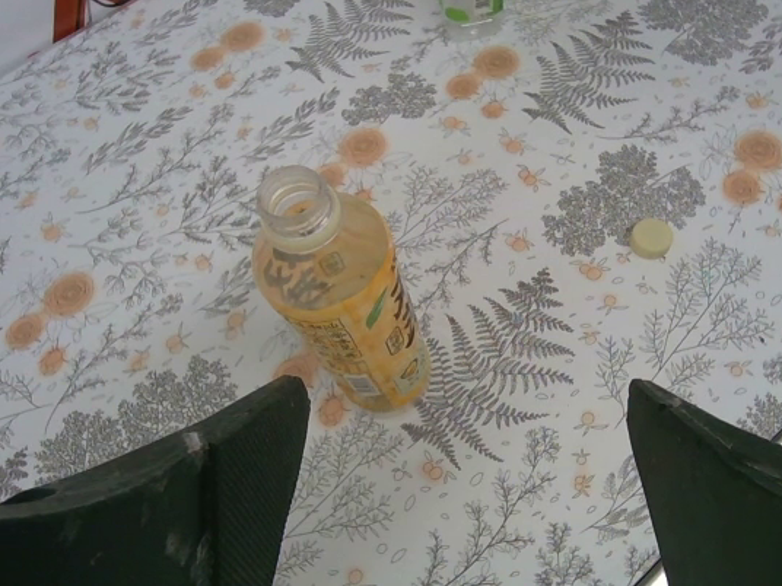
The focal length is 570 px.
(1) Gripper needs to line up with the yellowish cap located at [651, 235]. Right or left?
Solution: right
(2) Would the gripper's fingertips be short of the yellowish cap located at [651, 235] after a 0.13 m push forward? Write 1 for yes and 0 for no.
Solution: 1
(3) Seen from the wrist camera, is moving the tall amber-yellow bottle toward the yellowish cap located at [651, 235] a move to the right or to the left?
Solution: right
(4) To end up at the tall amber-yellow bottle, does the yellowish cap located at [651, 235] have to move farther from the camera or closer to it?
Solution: closer
